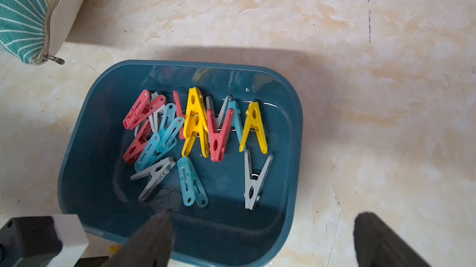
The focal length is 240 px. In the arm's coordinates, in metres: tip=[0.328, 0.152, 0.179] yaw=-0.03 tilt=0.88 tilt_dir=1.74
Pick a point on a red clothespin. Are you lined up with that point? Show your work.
Red clothespin: pixel (136, 147)
Going straight down, the gripper lands at: (289, 220)
Error right in the image: about -0.191 m
Error up in the image: about 0.069 m
Image right, in the arm's axes = (cos(yaw), sin(yaw)) = (cos(-0.03), sin(-0.03)) = (1.000, -0.030)
Image up, in the arm's axes = (-sin(yaw), cos(yaw)) = (0.030, 1.000)
Move = error right * image right + error up * image up = -0.191 * (1.000, -0.030) + 0.069 * (0.030, 1.000) = (-0.189, 0.075) m
New position = tip + move = (0.328, 0.152) + (-0.189, 0.075) = (0.139, 0.227) m
Length of the move = sqrt((-0.189)^2 + 0.075^2) = 0.203 m
Lined up (within 0.02 m)? 0.203 >= 0.02, so no
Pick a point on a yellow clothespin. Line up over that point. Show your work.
Yellow clothespin: pixel (253, 120)
Going straight down, the gripper lands at: (289, 220)
Error right in the image: about -0.042 m
Error up in the image: about 0.091 m
Image right, in the arm's axes = (cos(yaw), sin(yaw)) = (cos(-0.03), sin(-0.03)) = (1.000, -0.030)
Image up, in the arm's axes = (-sin(yaw), cos(yaw)) = (0.030, 1.000)
Move = error right * image right + error up * image up = -0.042 * (1.000, -0.030) + 0.091 * (0.030, 1.000) = (-0.039, 0.092) m
New position = tip + move = (0.328, 0.152) + (-0.039, 0.092) = (0.289, 0.244) m
Length of the move = sqrt((-0.039)^2 + 0.092^2) = 0.100 m
Lined up before the move (within 0.02 m)? 0.100 >= 0.02, so no
